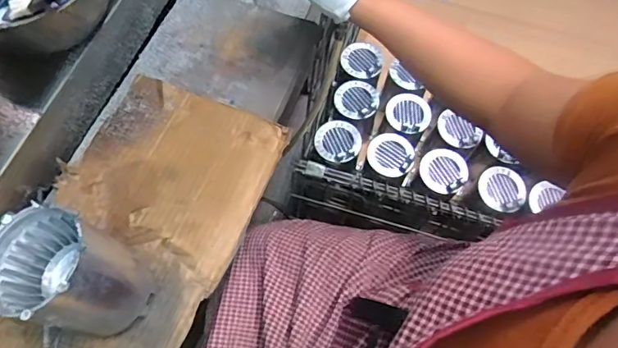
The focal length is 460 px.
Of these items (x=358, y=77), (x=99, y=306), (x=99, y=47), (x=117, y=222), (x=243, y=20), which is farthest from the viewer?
(x=358, y=77)

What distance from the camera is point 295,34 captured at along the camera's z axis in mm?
613

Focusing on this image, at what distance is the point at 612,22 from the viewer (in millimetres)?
1123

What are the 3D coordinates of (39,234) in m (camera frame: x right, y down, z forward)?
(-0.241, 0.054, 0.413)

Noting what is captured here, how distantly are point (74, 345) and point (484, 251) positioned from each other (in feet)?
1.283

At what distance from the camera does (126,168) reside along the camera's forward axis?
52.3cm

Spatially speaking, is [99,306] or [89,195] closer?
[99,306]

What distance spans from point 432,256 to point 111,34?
487 millimetres

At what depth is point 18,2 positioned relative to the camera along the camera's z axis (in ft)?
1.696

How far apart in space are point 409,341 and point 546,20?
1028 mm

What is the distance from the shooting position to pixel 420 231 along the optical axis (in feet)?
3.074

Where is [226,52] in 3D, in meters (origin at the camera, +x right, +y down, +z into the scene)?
(-0.107, -0.157, 0.599)

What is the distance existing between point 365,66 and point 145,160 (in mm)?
522

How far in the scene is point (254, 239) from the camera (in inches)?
27.95

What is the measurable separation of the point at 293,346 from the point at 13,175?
0.383 metres

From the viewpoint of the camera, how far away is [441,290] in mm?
341

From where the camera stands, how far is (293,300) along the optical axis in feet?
2.039

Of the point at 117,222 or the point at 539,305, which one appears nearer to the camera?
the point at 539,305

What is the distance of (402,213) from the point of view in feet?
3.039

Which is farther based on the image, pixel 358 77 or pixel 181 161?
pixel 358 77

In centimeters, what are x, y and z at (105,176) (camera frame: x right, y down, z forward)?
(-22.9, 0.2, 52.0)

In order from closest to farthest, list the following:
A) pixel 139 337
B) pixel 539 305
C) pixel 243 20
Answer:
1. pixel 539 305
2. pixel 139 337
3. pixel 243 20

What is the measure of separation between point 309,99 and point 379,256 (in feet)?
0.871
